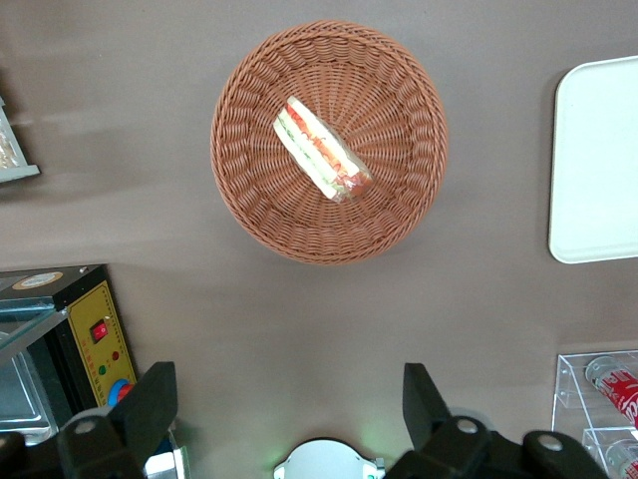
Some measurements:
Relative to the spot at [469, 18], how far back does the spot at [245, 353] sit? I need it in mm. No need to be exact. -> 169 mm.
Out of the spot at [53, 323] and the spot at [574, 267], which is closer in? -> It looks like the spot at [53, 323] is nearer.
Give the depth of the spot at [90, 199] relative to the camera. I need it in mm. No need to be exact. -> The depth is 569 mm.
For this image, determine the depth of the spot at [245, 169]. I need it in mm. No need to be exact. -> About 524 mm from the camera.
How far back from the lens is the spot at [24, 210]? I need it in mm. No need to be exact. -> The spot at [24, 210] sits about 580 mm away.
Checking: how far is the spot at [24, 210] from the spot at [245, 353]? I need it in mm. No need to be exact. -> Roughly 403 mm.
